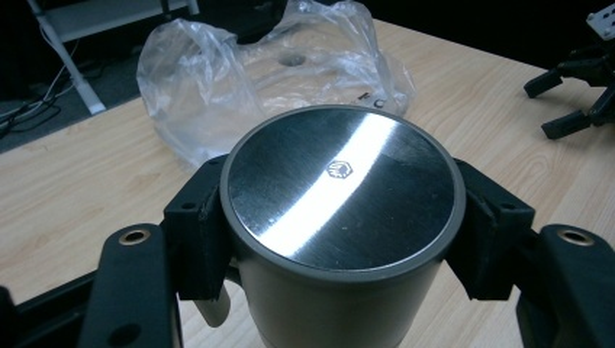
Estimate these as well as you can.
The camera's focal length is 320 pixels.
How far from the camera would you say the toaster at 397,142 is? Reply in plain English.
I can't find the toaster in this picture.
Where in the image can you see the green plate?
I can't see the green plate here.
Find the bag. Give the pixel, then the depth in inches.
240,80, 10.8 inches
